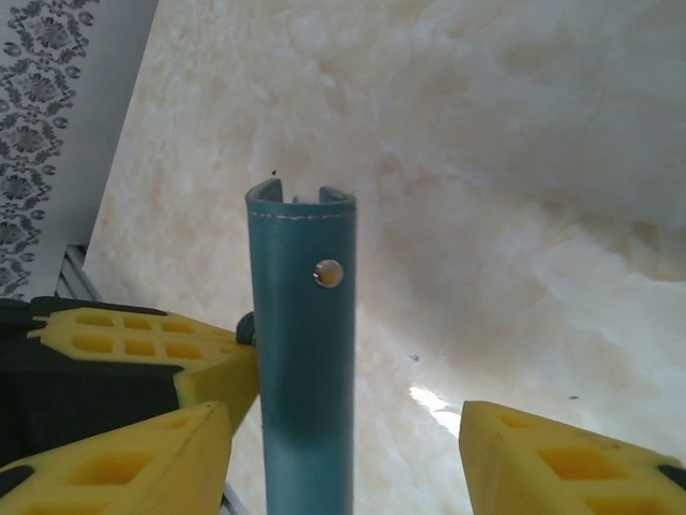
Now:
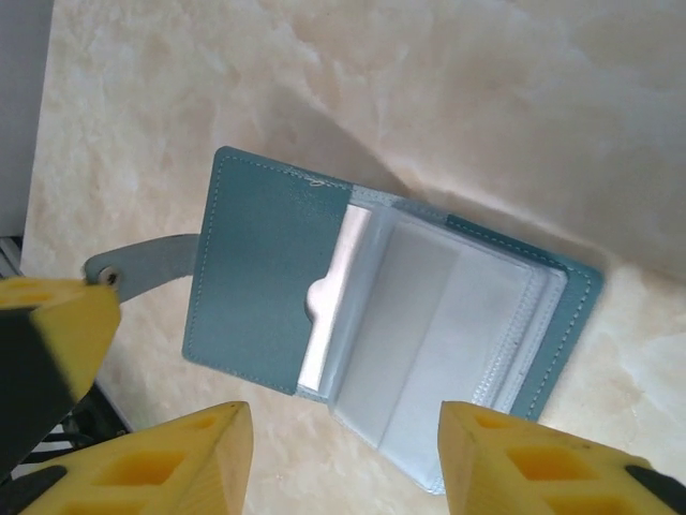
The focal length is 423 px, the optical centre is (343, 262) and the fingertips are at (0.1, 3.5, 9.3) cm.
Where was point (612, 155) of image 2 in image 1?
[522, 128]
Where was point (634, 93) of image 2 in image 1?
[532, 89]
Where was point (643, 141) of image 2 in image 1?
[540, 118]
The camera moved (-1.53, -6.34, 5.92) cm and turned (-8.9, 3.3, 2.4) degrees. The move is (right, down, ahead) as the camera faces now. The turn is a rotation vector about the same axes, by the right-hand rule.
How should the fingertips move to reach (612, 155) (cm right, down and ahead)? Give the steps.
Match in image 1: (522, 128)
Lens distortion: small
Without the rotation = (522, 128) rotated by (8.9, -3.3, -2.4) degrees = (497, 48)
Shift in x = 497 − 612 = -115 px
Pixels from centre = 497 − 343 = 154 px
Depth = (focal length × move right − pixels from centre × move ahead) ÷ shift = (423 × (-1.53) − 154 × 5.92) ÷ (-115) = (-647.19 − 911.68) ÷ (-115) = -1558.87 ÷ (-115) = 13.6 cm
Right of the camera ≈ 8.8 cm
Down from the camera ≈ -3.5 cm
From the fingertips = (right, down, depth) − fingertips = (8.8, -3.5, 13.6) − (0.1, 3.5, 9.3) = (8.7, -7.0, 4.3) cm
Between the fingers? no
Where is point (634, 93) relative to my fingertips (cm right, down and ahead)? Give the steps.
Match in image 1: (532, 89)
Lens distortion: small
Without the rotation = (532, 89) rotated by (8.9, -3.3, -2.4) degrees = (508, 4)
Shift in x = 508 − 634 = -126 px
Pixels from centre = 508 − 343 = 165 px
Depth = (focal length × move right − pixels from centre × move ahead) ÷ shift = (423 × (-1.53) − 165 × 5.92) ÷ (-126) = (-647.19 − 976.8) ÷ (-126) = -1623.99 ÷ (-126) = 12.9 cm
Right of the camera = (x − centre x) × depth ÷ focal length = (634 − 343) × 12.9 ÷ 423 = 8.9 cm
Down from the camera = (y − centre y) × depth ÷ focal length = (93 − 262) × 12.9 ÷ 423 = -5.2 cm
From the fingertips = (right, down, depth) − fingertips = (8.9, -5.2, 12.9) − (0.1, 3.5, 9.3) = (8.8, -8.7, 3.6) cm
Between the fingers? no
